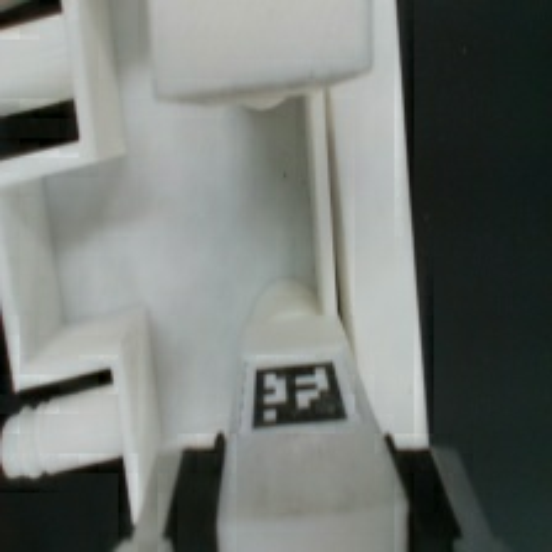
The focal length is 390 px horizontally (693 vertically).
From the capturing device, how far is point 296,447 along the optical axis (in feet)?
0.233

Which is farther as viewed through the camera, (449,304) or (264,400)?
(449,304)

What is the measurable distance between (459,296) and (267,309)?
0.248 feet

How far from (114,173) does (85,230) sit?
0.65 inches

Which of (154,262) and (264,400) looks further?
(154,262)

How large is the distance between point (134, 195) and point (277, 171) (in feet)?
0.172

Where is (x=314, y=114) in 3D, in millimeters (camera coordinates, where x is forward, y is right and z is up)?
(116, 10, 26)

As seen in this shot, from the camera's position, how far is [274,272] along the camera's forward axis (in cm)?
14.7

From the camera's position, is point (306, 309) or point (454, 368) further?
point (454, 368)

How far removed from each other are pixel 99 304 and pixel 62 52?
5.2 centimetres

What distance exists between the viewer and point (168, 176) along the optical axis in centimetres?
14.2

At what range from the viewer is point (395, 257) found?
12.1 cm

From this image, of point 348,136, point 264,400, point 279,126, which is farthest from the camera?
point 279,126

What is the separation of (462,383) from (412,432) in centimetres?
3.8

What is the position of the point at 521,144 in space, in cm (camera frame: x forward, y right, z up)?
(14.5, 8.9, 2.7)

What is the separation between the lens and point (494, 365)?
6.11 inches

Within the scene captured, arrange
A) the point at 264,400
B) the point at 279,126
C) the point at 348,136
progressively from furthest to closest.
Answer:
the point at 279,126, the point at 348,136, the point at 264,400

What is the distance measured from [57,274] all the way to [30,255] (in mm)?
15

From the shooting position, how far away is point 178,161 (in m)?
0.141

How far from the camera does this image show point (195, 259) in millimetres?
146

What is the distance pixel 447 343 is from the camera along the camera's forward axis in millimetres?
153

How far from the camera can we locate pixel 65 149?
0.115 metres

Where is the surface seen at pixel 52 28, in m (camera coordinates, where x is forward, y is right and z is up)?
(0.120, -0.070, 0.042)
